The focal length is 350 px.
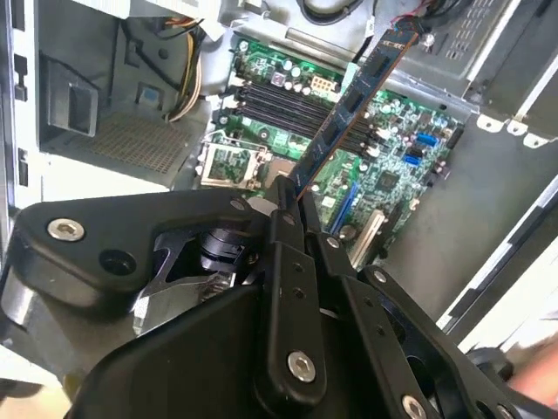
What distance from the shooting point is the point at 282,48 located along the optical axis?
1.065 feet

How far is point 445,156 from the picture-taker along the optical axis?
0.37 m

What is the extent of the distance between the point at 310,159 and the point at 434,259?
0.843ft

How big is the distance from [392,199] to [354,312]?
336 millimetres

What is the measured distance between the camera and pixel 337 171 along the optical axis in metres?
0.38

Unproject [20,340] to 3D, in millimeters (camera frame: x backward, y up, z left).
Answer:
(-74, -29, 56)

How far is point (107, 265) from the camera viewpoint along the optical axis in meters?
0.07

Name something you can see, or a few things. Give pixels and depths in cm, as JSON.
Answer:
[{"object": "ram", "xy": [354, 100], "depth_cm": 13.8}]

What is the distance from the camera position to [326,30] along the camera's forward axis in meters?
0.32

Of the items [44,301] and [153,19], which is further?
[153,19]

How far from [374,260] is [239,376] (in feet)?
1.30

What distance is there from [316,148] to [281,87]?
0.20 meters

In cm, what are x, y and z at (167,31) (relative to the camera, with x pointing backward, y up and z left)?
(-31.8, 16.4, 10.3)

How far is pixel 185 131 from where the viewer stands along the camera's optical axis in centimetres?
32.6

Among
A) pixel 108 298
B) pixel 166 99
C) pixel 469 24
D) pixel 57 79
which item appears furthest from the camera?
pixel 166 99

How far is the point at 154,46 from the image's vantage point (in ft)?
1.06

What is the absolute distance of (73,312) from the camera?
0.07m

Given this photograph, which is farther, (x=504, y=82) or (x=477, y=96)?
(x=477, y=96)
